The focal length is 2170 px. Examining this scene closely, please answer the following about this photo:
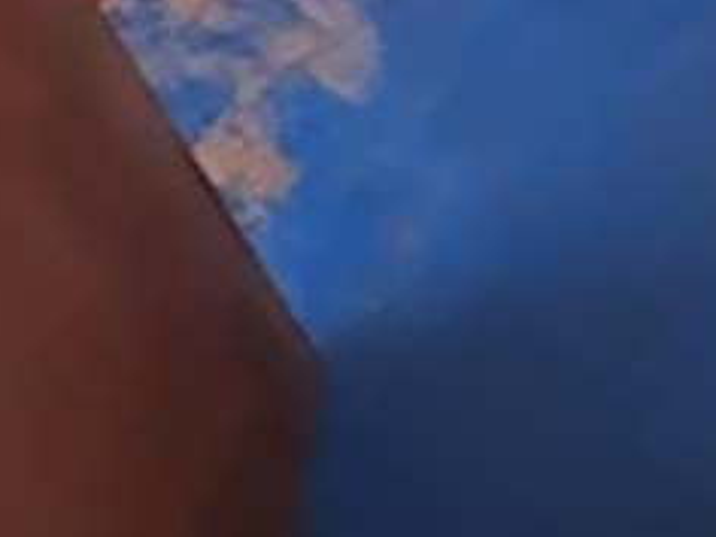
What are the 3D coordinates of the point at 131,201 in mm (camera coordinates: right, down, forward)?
(-96, -28, 916)

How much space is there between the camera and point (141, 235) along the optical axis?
0.912m

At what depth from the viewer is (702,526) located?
1.083 metres

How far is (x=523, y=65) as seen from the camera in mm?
1281

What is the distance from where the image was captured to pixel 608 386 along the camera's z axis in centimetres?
114.1

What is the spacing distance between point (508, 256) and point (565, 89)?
121 mm

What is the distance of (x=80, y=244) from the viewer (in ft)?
2.805

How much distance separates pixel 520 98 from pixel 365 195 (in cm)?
14.2

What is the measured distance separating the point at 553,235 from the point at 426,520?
19.8 centimetres

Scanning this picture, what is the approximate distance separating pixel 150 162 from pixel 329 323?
0.776 ft

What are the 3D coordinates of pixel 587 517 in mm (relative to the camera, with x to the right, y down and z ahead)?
(115, 125, 1096)

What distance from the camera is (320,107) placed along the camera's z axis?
1.209 meters

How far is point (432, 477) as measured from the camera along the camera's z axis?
1.113m

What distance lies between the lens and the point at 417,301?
116.0cm

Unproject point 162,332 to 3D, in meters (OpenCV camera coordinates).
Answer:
(-0.082, 0.027, 0.905)

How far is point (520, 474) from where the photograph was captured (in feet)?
3.664
